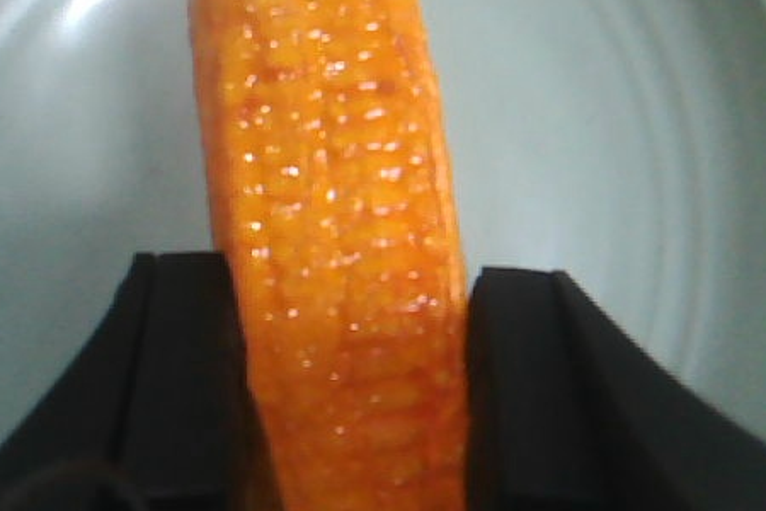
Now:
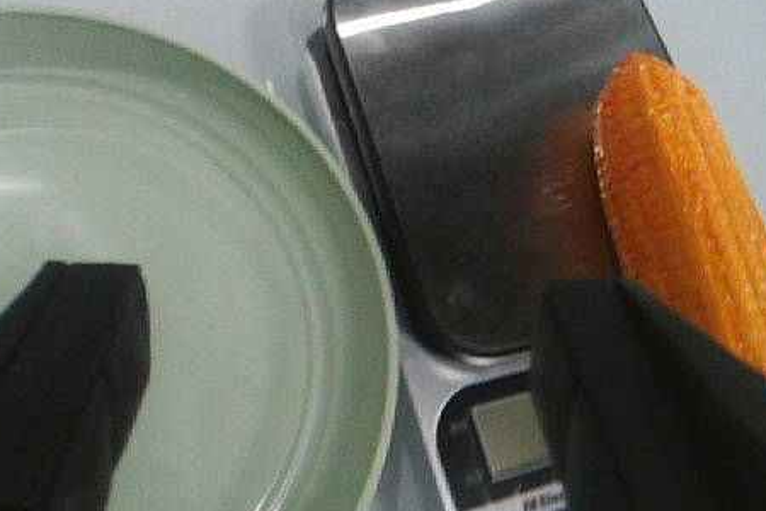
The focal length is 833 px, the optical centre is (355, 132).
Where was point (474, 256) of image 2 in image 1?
out of view
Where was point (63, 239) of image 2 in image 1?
hidden
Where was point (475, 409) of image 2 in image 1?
out of view
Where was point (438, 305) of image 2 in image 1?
out of view
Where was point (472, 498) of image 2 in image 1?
out of view
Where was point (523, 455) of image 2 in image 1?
out of view
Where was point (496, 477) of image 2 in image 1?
out of view
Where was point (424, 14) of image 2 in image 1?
out of view
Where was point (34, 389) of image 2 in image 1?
on the gripper
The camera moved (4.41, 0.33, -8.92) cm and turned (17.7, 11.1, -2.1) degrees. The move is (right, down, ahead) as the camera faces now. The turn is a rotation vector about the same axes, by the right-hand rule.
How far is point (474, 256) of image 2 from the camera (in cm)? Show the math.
In image 1: out of view, so can't triangulate
Estimated depth ≈ 25.6 cm
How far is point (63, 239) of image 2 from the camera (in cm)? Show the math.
In image 1: hidden, so can't triangulate
Estimated depth ≈ 24.9 cm
